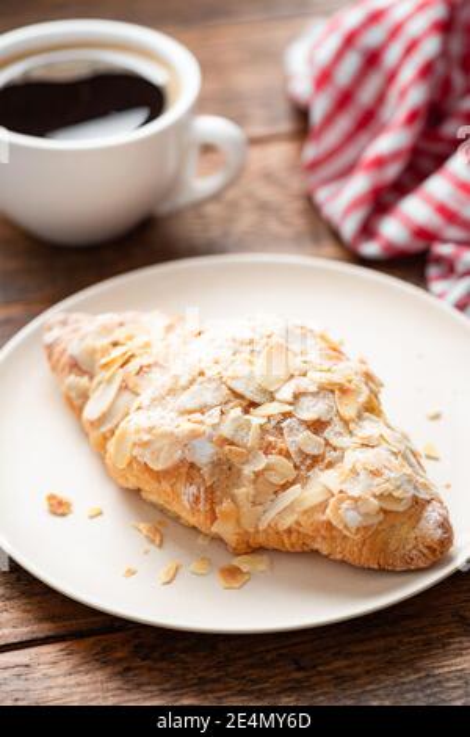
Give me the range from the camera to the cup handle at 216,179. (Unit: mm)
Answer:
approximately 729 mm
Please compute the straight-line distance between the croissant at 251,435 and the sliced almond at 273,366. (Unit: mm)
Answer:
approximately 31 mm
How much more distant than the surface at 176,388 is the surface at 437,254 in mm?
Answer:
approximately 118 mm
